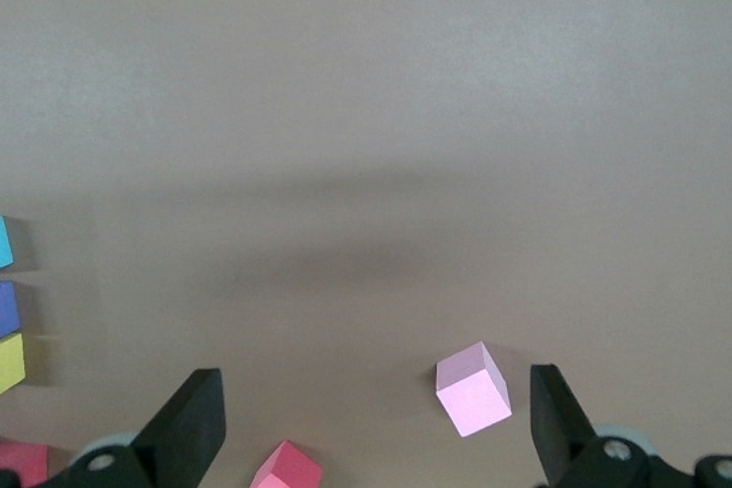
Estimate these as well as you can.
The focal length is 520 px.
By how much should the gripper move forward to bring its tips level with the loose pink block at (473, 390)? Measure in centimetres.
about 35.8 centimetres
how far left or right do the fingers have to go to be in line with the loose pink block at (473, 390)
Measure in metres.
right 0.078 metres
